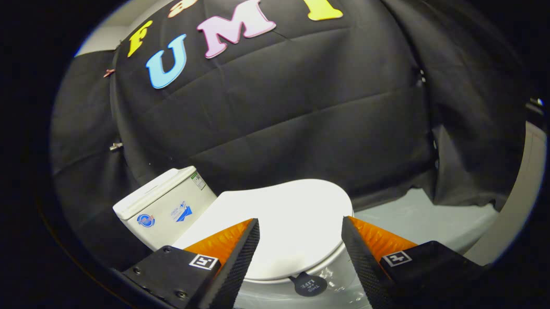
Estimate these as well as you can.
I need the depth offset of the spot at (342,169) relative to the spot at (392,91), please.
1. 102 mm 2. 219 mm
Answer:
2
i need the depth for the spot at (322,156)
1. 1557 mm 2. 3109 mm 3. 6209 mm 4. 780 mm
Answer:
4
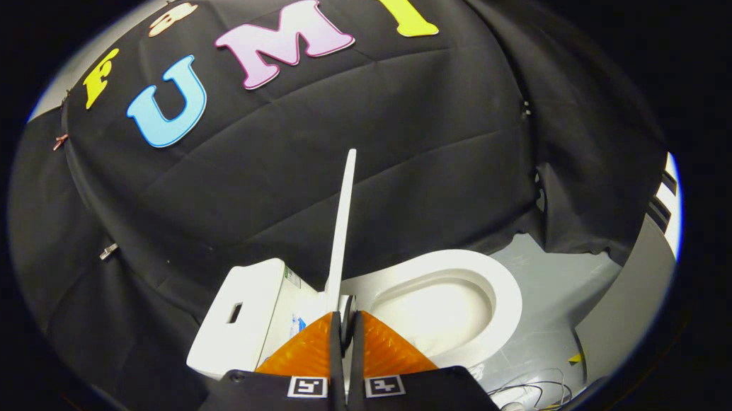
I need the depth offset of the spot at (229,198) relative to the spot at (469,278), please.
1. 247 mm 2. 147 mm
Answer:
2
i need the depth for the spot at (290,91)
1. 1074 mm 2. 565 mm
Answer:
2
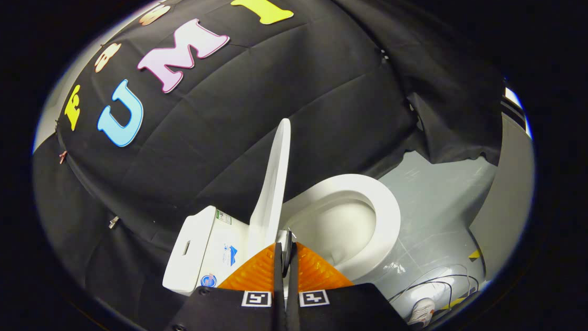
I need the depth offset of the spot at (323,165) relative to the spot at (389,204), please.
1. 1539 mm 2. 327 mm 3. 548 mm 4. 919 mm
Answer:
3
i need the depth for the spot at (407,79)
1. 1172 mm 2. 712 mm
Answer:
2
